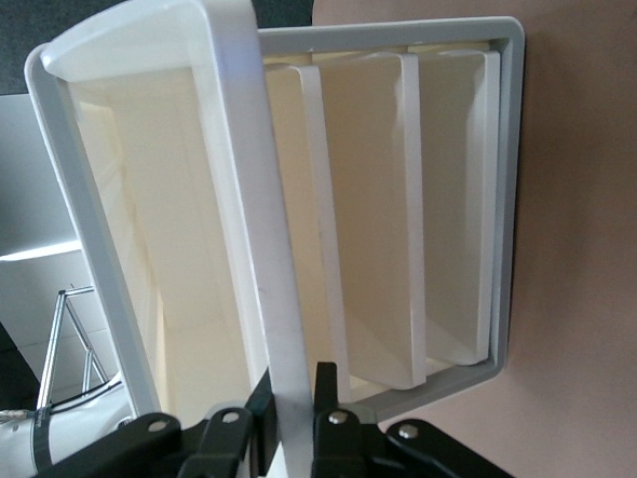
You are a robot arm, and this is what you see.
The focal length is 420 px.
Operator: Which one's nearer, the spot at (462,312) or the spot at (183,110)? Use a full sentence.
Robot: Between the spot at (462,312) and the spot at (183,110), the one closer to the camera is the spot at (183,110).
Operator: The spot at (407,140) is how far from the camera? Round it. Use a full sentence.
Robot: In camera coordinates, the spot at (407,140) has a depth of 28 centimeters.
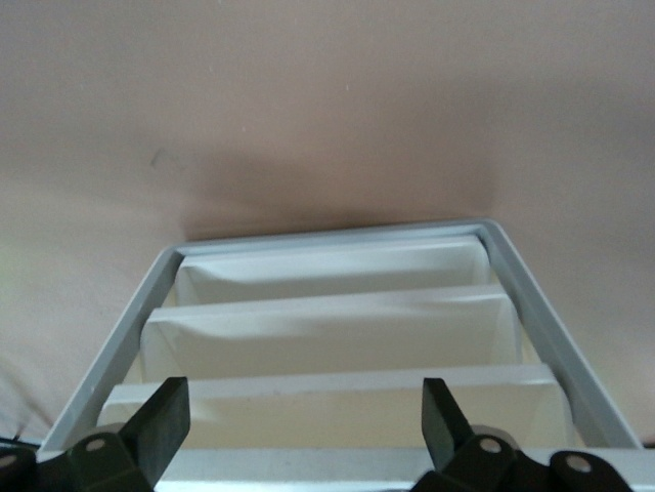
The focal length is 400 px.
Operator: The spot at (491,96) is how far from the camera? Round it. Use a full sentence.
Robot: In camera coordinates, the spot at (491,96) has a depth of 27 centimeters.
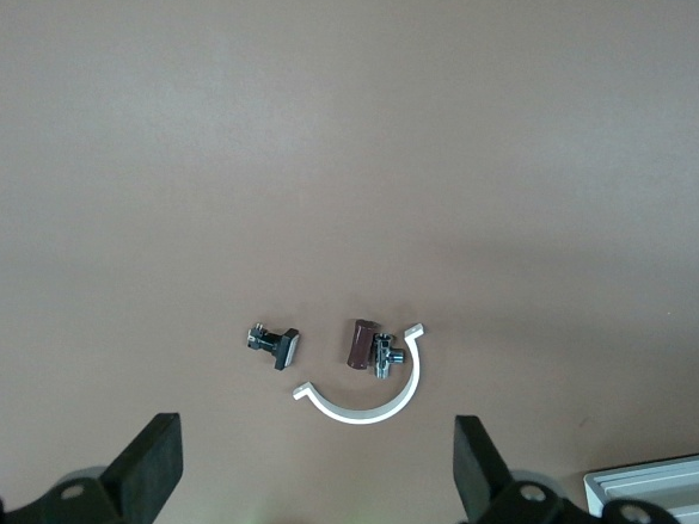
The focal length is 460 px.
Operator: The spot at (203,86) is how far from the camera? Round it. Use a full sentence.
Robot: In camera coordinates, the spot at (203,86) has a depth of 58 centimeters.
